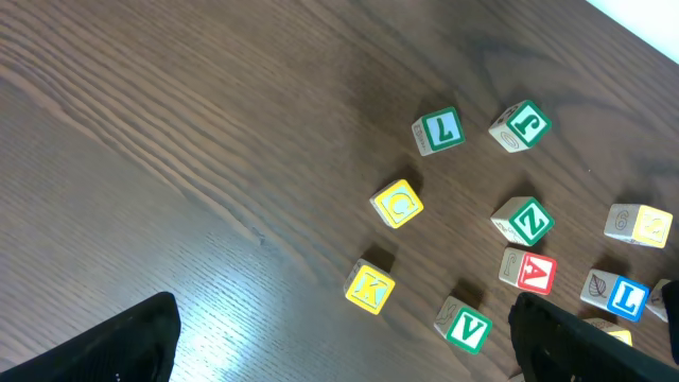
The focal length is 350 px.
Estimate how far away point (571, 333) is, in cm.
7.3
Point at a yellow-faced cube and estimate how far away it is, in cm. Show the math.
Position in the image: (397, 203)
Endpoints: (385, 186), (408, 220)
Span in the image = sqrt((408 - 385)^2 + (220 - 186)^2) = 41 px
Actual span: about 3.2 cm
Distance from the camera = focal length * actual span / span in the image = 350 * 3.2 / 41 = 27.3 cm
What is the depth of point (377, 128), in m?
0.307
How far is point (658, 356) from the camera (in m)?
0.316
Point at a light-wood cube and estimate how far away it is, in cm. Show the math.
Position in the image: (638, 223)
Endpoints: (632, 243), (643, 205)
Span in the image = sqrt((643 - 632)^2 + (243 - 205)^2) = 40 px
Actual span: about 3.4 cm
Distance from the camera = focal length * actual span / span in the image = 350 * 3.4 / 40 = 29.8 cm
